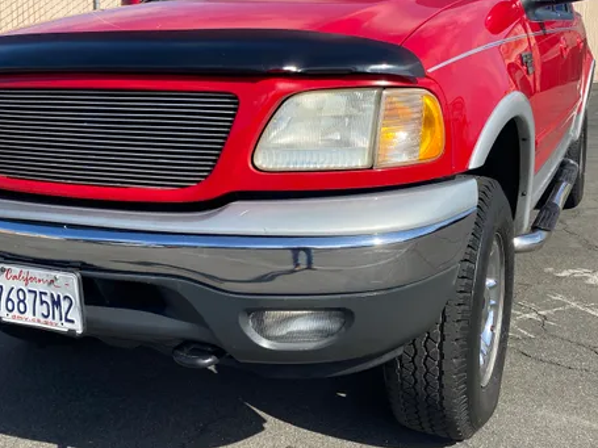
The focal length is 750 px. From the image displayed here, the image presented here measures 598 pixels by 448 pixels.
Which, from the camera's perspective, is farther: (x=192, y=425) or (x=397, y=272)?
(x=192, y=425)

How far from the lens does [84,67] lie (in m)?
1.95

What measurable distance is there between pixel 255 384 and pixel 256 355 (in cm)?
96

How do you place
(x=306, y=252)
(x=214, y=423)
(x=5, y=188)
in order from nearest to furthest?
(x=306, y=252) < (x=5, y=188) < (x=214, y=423)

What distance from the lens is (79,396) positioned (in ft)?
8.97

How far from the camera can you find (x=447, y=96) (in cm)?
198

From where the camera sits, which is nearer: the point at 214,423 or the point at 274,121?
the point at 274,121

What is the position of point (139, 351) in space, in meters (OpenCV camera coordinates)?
(-0.66, 0.53, 3.10)

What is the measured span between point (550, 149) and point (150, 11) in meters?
2.06

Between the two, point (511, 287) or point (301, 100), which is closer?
point (301, 100)

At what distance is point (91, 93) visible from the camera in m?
1.98

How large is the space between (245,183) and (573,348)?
1.89 metres

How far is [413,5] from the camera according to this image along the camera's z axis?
2304mm

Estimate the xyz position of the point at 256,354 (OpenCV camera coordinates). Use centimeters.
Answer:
(-11, 33, 192)

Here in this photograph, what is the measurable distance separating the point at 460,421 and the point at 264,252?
923 mm

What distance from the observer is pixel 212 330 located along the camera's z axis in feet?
6.19

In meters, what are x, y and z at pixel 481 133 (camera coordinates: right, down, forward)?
(0.51, -0.25, 2.13)

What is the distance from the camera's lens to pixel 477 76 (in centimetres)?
219

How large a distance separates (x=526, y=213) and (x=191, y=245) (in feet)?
5.30

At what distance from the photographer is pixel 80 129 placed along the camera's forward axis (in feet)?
6.62

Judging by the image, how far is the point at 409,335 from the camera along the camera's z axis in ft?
6.45

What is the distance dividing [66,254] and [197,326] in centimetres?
39

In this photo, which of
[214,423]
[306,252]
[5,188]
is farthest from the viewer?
[214,423]
